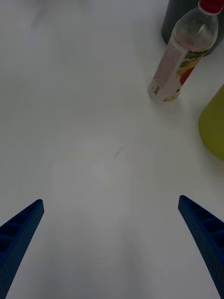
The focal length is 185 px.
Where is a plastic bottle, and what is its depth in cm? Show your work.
Pixel: (182, 56)
Opposite edges: (169, 40), (202, 57)
Span in pixels = sqrt((202 - 169)**2 + (57 - 40)**2) = 37 px
True span ~ 6.1 cm
Depth = focal length * true span / span in pixels = 185 * 6.1 / 37 = 30.5 cm
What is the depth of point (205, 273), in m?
0.303
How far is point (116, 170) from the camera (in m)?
0.341
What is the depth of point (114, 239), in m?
0.298
